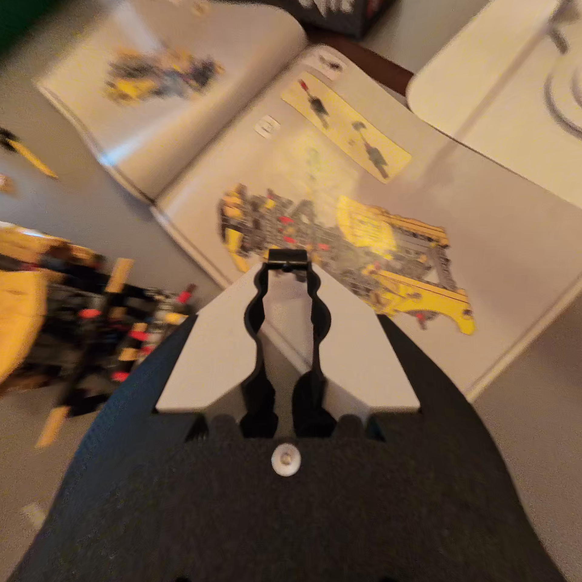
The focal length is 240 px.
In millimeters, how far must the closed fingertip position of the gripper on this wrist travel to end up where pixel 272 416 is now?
99

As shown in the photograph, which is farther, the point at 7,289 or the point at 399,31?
the point at 399,31

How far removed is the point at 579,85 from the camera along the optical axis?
15.6 centimetres

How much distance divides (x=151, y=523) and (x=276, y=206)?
0.18 metres

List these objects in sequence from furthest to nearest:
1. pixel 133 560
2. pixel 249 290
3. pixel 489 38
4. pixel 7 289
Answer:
pixel 489 38, pixel 7 289, pixel 249 290, pixel 133 560

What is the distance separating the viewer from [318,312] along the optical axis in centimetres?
10.6

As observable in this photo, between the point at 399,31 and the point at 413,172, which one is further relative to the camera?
the point at 399,31

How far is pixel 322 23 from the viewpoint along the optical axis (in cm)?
21.5

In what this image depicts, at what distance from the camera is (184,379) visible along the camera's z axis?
70mm

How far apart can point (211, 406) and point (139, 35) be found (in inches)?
15.74

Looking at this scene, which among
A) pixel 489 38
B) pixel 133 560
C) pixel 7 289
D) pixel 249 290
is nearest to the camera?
pixel 133 560

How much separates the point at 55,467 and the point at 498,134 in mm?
401

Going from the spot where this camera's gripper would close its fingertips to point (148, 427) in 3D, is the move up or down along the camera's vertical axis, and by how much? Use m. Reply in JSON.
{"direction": "down", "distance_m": 0.048}

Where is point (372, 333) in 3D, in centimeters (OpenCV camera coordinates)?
(2.9, 1.5, 8.5)

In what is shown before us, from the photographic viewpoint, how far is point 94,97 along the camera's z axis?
26.1 cm

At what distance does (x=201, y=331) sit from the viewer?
0.285 feet

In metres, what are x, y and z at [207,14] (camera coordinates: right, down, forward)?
(-0.085, -0.281, 0.247)

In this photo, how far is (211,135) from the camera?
20.4 cm

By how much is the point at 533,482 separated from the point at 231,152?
28.1 centimetres

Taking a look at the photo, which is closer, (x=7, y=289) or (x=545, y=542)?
(x=545, y=542)

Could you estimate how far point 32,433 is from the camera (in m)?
0.20

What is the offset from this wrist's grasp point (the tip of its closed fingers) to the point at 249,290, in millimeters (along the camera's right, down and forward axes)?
(-18, 15, -44)

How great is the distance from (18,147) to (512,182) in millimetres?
462

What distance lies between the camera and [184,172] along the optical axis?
209 mm

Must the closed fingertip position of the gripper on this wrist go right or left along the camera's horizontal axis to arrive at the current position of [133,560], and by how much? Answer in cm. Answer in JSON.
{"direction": "left", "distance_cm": 2.4}

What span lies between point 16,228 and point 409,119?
31.0 centimetres

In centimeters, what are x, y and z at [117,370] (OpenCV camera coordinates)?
(-11.4, 5.3, 16.1)
